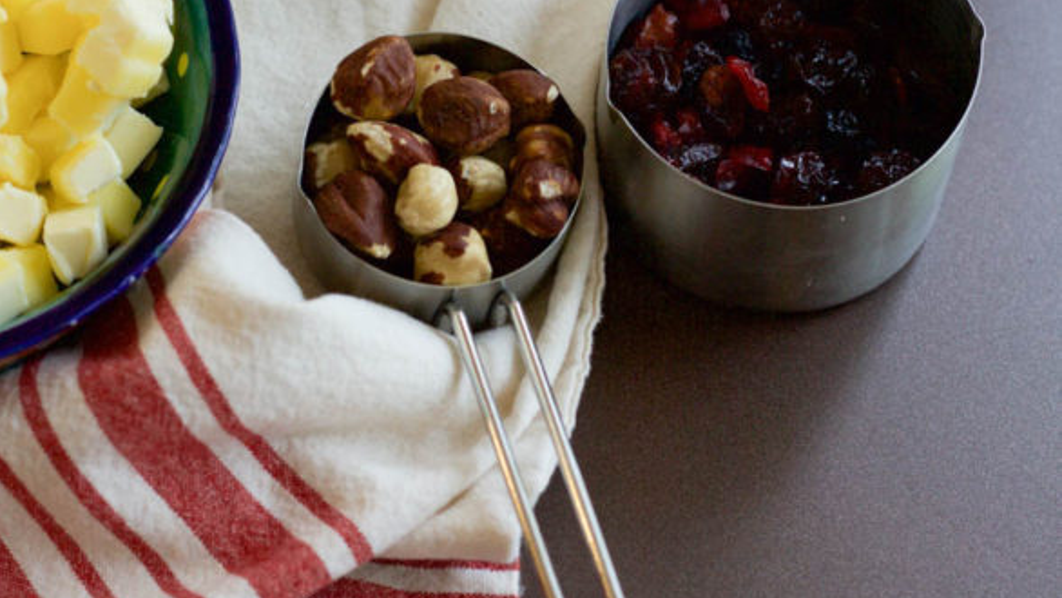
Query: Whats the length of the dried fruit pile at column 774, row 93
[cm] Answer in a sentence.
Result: End to end, the dried fruit pile at column 774, row 93 spans about 7.0 centimetres.
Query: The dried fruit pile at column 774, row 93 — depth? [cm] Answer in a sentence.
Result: The camera depth at the dried fruit pile at column 774, row 93 is 59.8 centimetres.
